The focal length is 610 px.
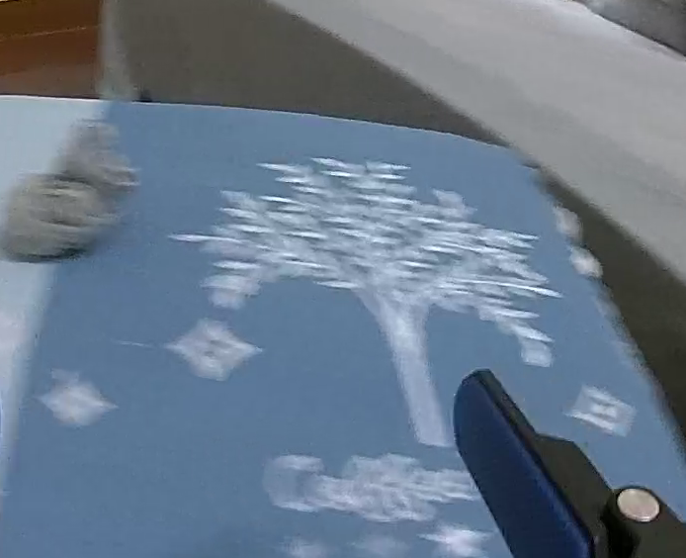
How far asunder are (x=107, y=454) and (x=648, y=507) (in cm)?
19.1

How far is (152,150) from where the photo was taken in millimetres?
372

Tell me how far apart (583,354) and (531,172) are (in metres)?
0.195

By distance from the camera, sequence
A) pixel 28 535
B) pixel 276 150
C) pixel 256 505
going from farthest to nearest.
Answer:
pixel 276 150, pixel 256 505, pixel 28 535

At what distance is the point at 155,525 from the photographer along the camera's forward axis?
19.3cm

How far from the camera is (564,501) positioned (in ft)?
0.254

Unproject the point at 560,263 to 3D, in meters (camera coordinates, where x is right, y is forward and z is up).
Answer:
(0.140, 0.371, 0.007)

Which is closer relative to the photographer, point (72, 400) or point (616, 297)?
point (72, 400)

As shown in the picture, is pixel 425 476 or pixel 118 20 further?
pixel 118 20

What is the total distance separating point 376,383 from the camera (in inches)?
10.49

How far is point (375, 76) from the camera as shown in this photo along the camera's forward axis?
2.711 ft

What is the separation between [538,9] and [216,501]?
1.360 m

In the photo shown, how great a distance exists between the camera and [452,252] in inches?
13.91

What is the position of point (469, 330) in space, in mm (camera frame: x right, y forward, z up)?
(64, 305, -27)

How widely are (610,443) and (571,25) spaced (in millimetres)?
1216

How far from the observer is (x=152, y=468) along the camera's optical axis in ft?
0.688

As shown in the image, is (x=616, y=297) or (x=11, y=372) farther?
(x=616, y=297)

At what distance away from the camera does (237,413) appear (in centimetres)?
23.8

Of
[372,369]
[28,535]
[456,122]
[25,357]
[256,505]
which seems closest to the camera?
[28,535]

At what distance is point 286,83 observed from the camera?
3.273ft

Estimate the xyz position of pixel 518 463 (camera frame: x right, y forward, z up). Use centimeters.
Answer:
(2.8, 8.9, -2.8)

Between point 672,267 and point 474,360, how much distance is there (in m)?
0.375

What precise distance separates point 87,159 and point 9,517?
17.0 centimetres
